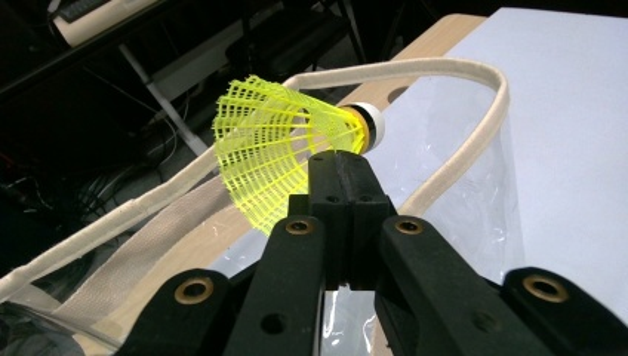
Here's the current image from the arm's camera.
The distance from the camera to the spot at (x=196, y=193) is 22.2 cm.
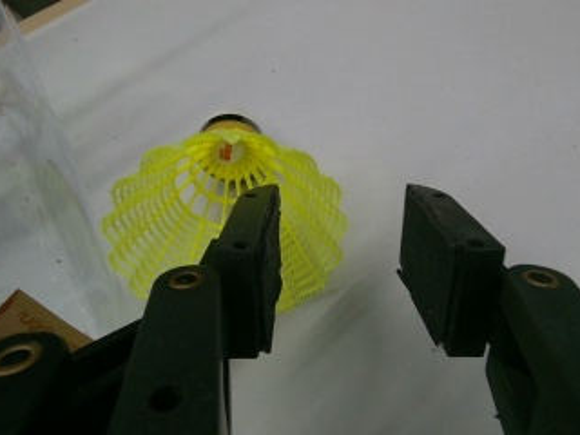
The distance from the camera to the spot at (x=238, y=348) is 7.8 cm.
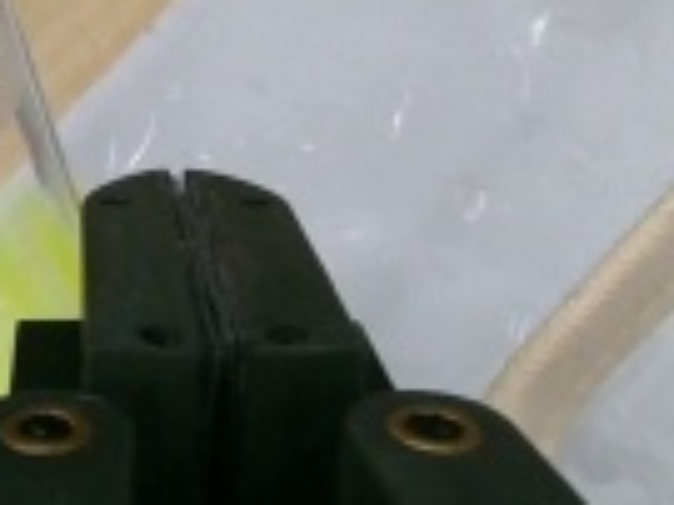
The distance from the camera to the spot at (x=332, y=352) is 8.7 cm.
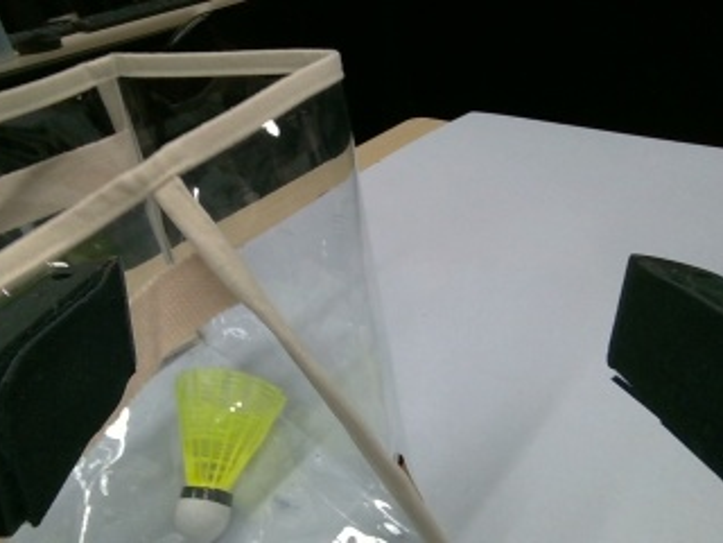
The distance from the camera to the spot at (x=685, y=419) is 7.8 cm.
